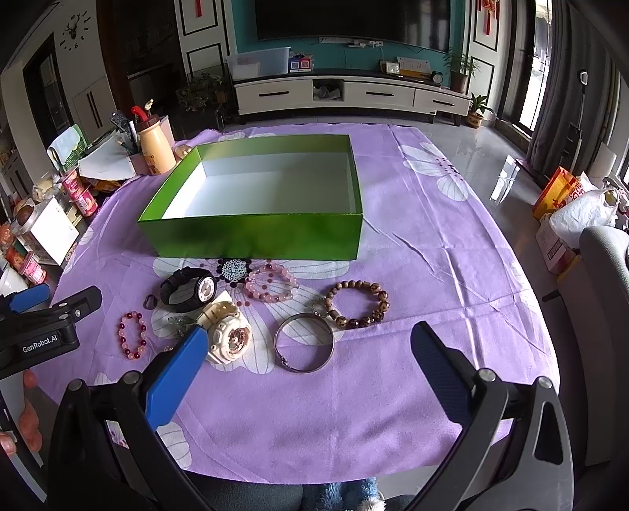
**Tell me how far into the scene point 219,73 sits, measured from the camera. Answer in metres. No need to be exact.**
1.57

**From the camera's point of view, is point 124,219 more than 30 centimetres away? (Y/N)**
Y

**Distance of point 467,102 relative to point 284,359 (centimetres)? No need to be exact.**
253

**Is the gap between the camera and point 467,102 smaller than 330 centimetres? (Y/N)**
Y

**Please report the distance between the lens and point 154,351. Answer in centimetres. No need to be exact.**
22

